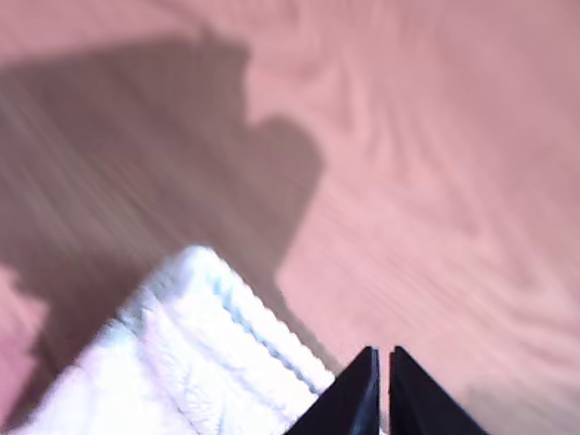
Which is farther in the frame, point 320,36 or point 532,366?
point 320,36

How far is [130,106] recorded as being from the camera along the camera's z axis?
0.989 ft

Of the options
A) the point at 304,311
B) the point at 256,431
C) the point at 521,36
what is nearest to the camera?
the point at 256,431

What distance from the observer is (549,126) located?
0.295 meters

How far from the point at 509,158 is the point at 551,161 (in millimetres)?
19

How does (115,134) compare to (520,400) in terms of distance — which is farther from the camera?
(115,134)

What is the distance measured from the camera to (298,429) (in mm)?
96

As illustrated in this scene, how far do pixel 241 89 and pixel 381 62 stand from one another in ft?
0.213

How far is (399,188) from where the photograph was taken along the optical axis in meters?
0.288

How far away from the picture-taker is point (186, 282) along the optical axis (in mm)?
249

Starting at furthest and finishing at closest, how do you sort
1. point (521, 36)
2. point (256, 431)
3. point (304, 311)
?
point (521, 36), point (304, 311), point (256, 431)

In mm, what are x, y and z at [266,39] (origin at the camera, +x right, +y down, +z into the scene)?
(-10, -81, 310)

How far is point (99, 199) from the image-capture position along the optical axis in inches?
11.40

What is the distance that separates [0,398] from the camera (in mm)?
266

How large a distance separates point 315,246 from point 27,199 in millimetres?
119

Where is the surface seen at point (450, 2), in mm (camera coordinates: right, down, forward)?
(77, -103, 315)

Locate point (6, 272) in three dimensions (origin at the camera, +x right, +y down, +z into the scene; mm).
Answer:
(-111, 22, 281)

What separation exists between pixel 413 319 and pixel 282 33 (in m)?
0.143

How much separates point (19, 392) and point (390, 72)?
0.661 feet

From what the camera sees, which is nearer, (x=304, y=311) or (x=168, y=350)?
(x=168, y=350)

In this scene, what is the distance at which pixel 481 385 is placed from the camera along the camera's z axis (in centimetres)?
26.2

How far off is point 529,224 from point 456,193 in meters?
0.034

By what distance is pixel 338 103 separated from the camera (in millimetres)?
300
